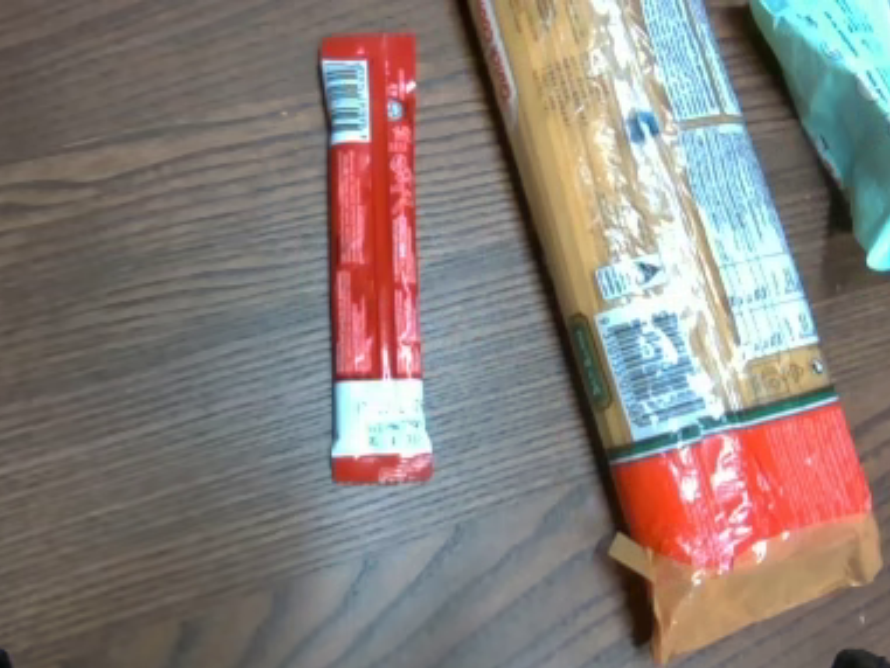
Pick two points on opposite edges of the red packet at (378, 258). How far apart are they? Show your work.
True span ~ 2.8 cm
Opposite edges: (333, 260), (417, 257)
Span in pixels = sqrt((417 - 333)**2 + (260 - 257)**2) = 84 px
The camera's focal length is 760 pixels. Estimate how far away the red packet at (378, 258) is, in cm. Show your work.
Depth = focal length * true span / span in pixels = 760 * 2.8 / 84 = 25.3 cm
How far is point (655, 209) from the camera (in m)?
0.248
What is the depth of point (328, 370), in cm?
25.7
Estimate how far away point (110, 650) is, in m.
0.237
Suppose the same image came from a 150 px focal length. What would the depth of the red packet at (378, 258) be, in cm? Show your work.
Depth = focal length * true span / span in pixels = 150 * 2.8 / 84 = 5.0 cm
